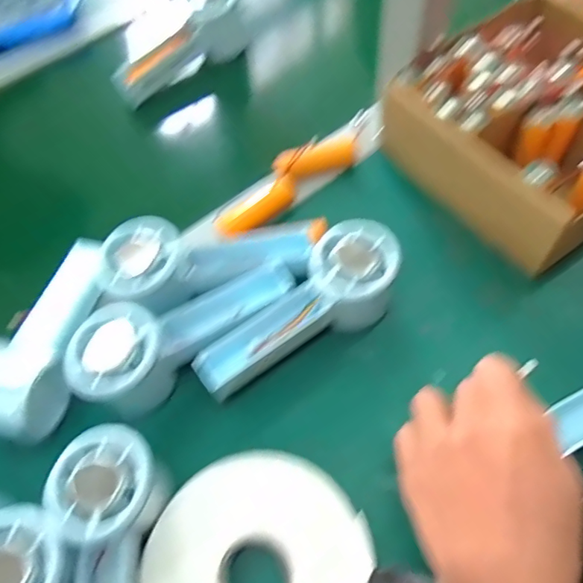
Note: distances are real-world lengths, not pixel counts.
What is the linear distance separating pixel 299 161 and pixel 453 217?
5.43 inches

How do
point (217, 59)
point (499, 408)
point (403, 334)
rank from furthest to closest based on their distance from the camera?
point (217, 59) → point (403, 334) → point (499, 408)

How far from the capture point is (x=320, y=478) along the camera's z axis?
1.024 feet

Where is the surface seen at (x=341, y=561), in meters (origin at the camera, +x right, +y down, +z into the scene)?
(0.029, 0.155, 0.296)

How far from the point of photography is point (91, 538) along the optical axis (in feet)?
0.90

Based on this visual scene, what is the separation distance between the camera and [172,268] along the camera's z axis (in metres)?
0.36

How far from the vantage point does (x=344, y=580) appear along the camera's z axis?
29.0 cm

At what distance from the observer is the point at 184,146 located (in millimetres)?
1094

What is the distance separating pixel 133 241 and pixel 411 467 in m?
0.24

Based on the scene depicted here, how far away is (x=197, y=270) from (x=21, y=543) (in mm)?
194

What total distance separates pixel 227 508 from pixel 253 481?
0.073 ft

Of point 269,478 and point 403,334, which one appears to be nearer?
point 269,478

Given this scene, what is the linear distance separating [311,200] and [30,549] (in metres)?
0.33

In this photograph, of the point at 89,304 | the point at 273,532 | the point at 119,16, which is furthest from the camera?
the point at 119,16

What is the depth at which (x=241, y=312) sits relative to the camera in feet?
1.24

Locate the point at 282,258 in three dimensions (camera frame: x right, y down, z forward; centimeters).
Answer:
(-0.6, -2.4, 37.1)

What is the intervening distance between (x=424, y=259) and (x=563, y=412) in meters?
0.15

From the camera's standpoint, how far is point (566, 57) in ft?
1.32

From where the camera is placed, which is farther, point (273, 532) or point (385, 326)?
point (385, 326)

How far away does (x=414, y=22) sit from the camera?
0.39m

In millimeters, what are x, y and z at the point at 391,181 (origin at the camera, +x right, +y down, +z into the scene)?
(88, -97, 454)

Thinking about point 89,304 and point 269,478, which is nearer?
point 269,478

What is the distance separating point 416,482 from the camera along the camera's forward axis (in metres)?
0.27
